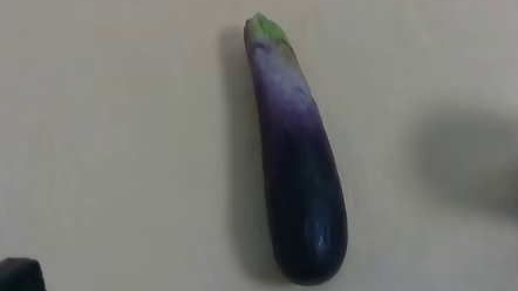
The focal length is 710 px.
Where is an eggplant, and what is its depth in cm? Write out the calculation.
Position in the image: (307, 217)
Opposite edges: (282, 31), (315, 284)
Size in pixels = √((315 - 282)² + (284 - 31)²) = 255 px
Physical size ≈ 14.4 cm
Distance = focal length · physical size / size in pixels = 710 · 14.4 / 255 = 40.1 cm
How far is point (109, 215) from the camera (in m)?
0.406
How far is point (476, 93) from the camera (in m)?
0.437
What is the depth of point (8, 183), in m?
0.408
